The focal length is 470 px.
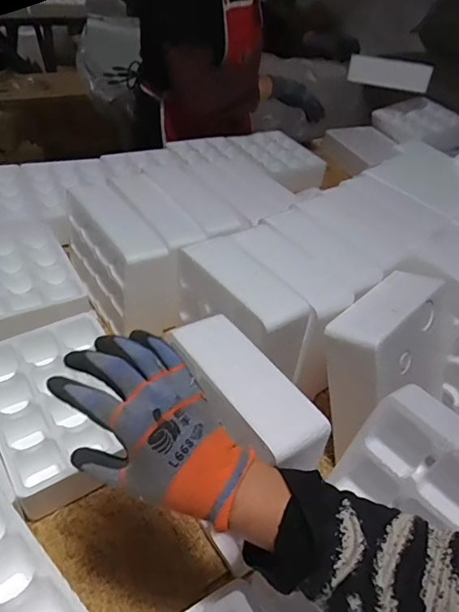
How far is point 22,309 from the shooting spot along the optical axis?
2.462 ft

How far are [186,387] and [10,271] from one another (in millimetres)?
551

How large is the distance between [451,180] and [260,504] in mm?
756

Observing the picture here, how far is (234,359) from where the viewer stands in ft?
1.533

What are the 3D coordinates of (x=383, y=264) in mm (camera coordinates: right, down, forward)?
(206, -56, 635)

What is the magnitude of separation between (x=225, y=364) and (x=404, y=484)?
0.656 feet

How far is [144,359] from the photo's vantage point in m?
0.388

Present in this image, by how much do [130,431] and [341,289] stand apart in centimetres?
34.3

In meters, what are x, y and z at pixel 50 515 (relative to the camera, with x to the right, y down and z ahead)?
(-0.218, 0.256, 0.577)

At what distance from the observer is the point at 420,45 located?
217.3 cm

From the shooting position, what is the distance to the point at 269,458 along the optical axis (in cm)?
39.8

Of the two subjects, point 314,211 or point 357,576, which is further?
point 314,211

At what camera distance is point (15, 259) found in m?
0.830

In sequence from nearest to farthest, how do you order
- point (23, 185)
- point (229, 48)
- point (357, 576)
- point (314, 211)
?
point (357, 576)
point (314, 211)
point (23, 185)
point (229, 48)

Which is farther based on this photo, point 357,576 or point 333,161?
point 333,161

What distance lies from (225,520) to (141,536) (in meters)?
0.272

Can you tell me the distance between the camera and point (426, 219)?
76.1 centimetres

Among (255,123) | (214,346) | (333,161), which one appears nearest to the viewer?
(214,346)

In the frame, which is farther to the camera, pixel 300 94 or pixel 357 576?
pixel 300 94

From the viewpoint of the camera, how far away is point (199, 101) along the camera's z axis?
1.248 meters

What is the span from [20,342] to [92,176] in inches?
20.50

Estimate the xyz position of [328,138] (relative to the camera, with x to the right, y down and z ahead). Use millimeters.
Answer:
(298, -502, 1417)

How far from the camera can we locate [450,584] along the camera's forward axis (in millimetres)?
332
